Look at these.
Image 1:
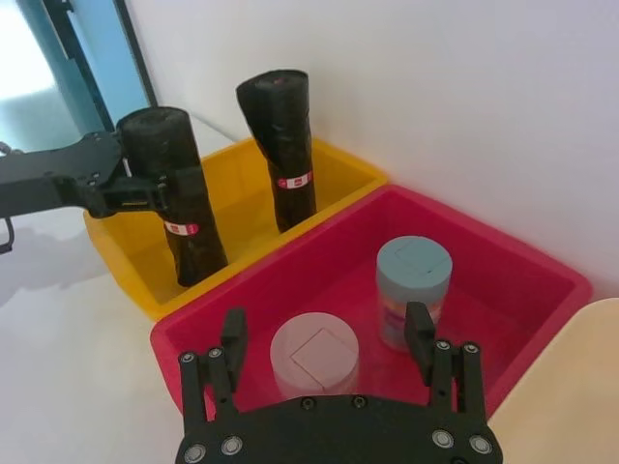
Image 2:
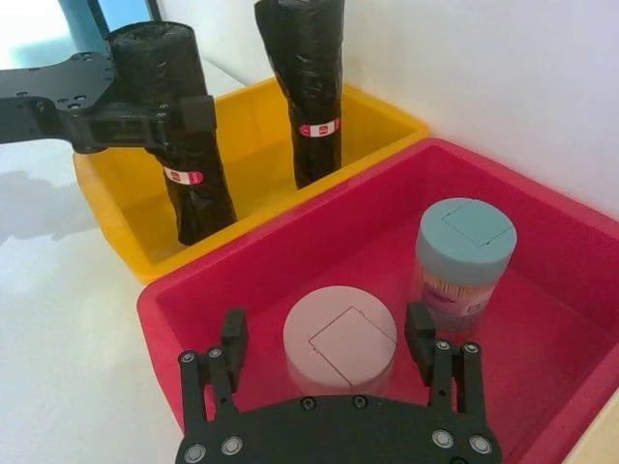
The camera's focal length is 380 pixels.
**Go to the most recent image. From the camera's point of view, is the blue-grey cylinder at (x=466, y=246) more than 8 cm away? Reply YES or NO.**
YES.

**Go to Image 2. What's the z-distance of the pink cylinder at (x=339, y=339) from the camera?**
16.0 cm.

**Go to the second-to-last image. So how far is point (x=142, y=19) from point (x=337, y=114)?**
46.5 cm.

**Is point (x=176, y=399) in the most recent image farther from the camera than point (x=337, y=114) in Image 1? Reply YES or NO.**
NO.

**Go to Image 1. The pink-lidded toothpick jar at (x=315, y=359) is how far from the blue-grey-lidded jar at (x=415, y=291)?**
7.9 cm.

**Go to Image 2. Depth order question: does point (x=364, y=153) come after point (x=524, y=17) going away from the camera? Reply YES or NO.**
YES.

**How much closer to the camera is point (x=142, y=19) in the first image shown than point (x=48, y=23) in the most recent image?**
66.8 cm.

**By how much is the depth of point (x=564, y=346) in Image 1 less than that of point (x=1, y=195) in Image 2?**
15.9 cm.

